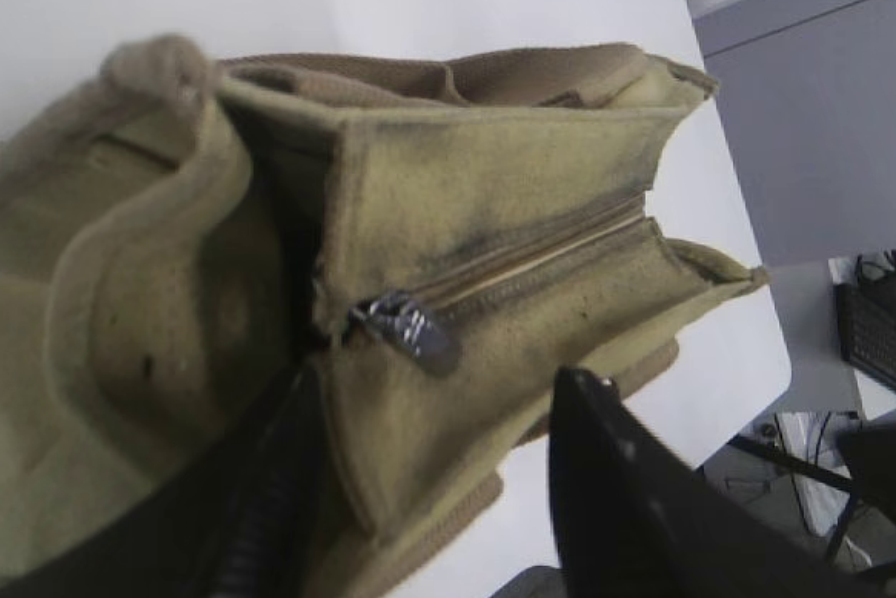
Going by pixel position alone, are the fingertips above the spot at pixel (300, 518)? yes
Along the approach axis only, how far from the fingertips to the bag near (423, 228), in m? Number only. 0.028
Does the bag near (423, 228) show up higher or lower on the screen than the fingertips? higher
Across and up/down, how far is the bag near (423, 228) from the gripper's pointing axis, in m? left: 0.002, up: 0.022
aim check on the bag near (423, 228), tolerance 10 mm no
